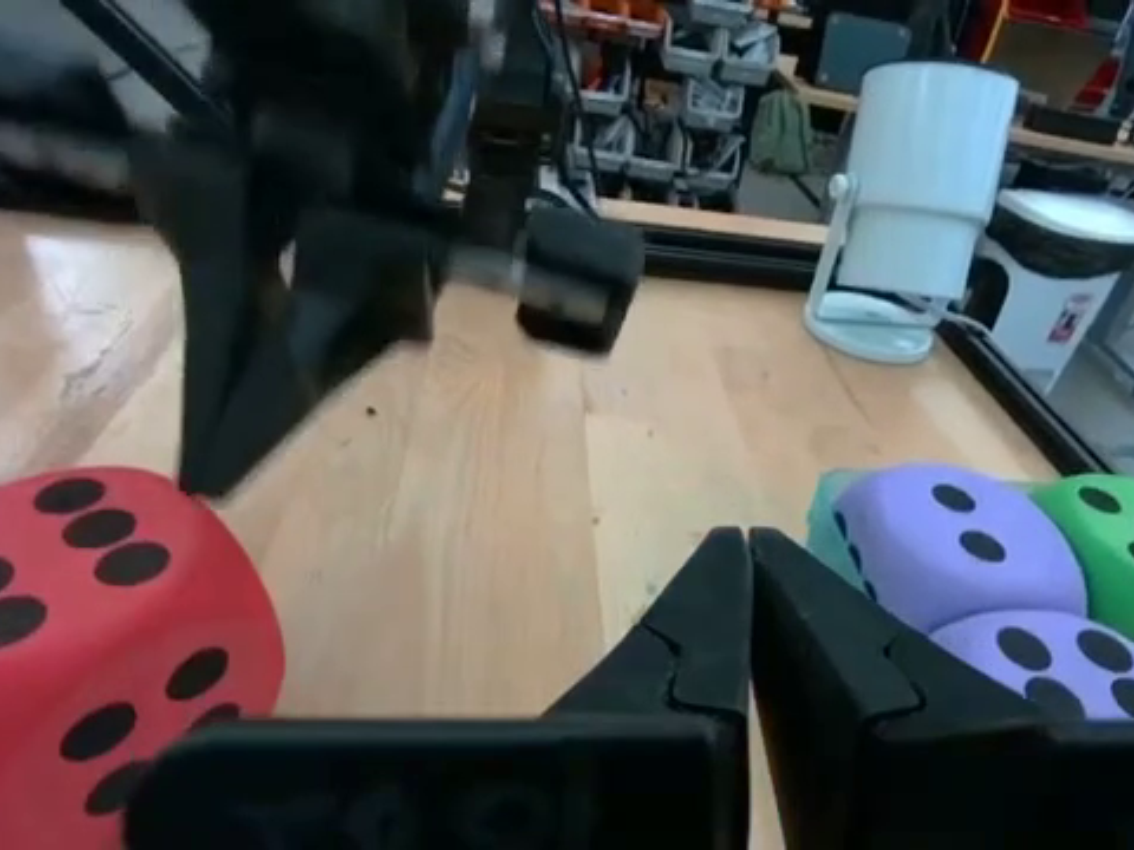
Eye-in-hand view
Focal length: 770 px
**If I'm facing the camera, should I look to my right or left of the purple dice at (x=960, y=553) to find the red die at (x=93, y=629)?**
Right.

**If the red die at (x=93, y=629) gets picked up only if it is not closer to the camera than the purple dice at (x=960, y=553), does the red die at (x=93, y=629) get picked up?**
No.

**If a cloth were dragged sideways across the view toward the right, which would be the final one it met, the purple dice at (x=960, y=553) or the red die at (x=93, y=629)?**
The purple dice.

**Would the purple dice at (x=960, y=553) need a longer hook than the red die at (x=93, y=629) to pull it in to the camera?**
Yes.

